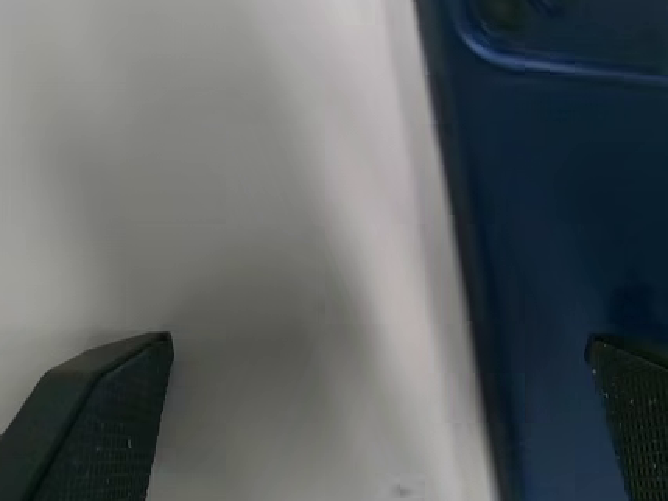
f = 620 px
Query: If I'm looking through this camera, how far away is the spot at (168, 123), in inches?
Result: 4.3in
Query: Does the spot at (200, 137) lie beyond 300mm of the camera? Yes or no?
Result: No
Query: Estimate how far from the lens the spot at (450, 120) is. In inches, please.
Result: 5.1in
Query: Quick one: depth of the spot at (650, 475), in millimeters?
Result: 80mm
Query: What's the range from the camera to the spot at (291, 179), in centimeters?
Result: 11.5cm
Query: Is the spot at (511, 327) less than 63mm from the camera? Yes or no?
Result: No
